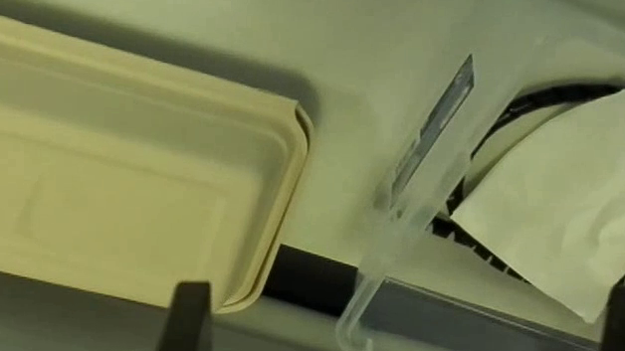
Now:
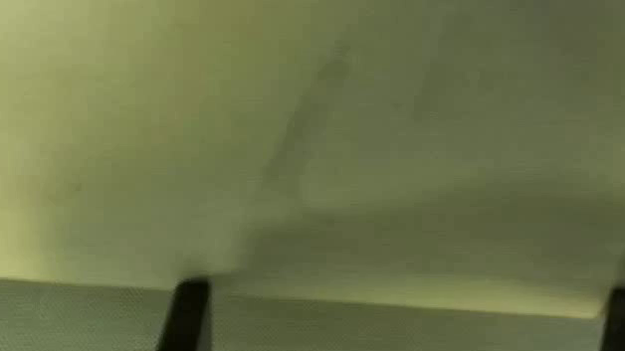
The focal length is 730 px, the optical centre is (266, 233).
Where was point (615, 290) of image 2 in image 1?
on the gripper
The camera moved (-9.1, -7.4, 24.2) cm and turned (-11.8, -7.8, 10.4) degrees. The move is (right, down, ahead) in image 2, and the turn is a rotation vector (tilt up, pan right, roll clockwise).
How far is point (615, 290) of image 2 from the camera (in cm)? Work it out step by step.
Match in image 1: it moves with the camera, so can't triangulate
Estimated depth ~ 15.6 cm
